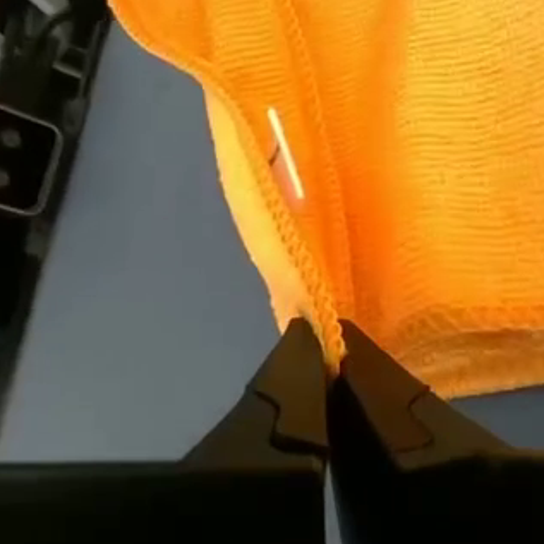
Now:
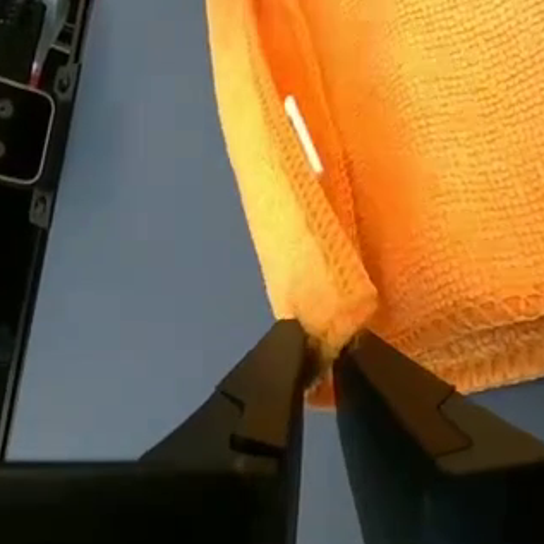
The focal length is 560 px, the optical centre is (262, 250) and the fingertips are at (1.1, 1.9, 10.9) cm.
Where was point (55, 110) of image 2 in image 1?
[62, 144]
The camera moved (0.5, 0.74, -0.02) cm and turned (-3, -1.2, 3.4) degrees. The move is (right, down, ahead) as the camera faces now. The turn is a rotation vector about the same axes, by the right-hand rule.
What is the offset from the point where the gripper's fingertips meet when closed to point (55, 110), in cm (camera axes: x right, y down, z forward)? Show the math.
In image 1: (62, 144)
Lens distortion: small
With the camera's turn undone = (62, 144) rotated by (3, 1.2, -3.4) degrees = (66, 126)
Disparity in y = 126 - 110 = 16 px
Pixels from centre = 126 - 250 = -124 px
Depth = (focal length * move down - pixels from centre * move ahead) / disparity = (560 * 0.74 - (-124) * (-0.02)) / 16 = (414.4 - 2.48) / 16 = 411.92 / 16 = 25.7 cm
Right of the camera = (x - centre x) * depth / focal length = (55 - 262) * 25.7 / 560 = -9.5 cm
Down from the camera = (y - centre y) * depth / focal length = (110 - 250) * 25.7 / 560 = -6.4 cm
Offset = (right, down, depth) - fingertips = (-9.5, -6.4, 25.7) - (1.1, 1.9, 10.9) = (-10.6, -8.3, 14.8) cm
Between the fingers? no
